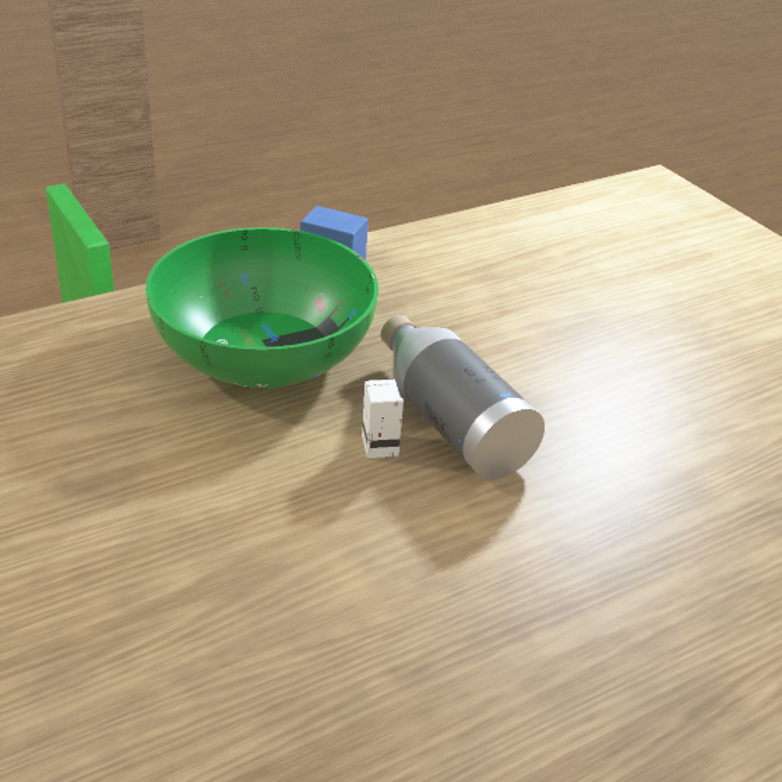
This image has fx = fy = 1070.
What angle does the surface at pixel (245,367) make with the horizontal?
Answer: roughly 75 deg
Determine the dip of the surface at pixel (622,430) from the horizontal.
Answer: roughly 0 deg
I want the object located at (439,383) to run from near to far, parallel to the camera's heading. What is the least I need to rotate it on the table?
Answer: roughly 33 deg
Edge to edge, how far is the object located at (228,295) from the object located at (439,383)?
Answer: roughly 1.2 cm
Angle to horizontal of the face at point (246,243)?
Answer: roughly 81 deg
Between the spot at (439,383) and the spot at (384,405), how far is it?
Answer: roughly 5.2 cm
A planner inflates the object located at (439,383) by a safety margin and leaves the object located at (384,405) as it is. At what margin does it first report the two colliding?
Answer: roughly 2.0 cm
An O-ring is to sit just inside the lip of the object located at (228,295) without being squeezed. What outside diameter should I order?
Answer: roughly 19.1 cm
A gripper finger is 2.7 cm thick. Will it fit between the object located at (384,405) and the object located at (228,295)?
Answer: yep
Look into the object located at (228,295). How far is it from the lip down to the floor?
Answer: roughly 6.7 cm
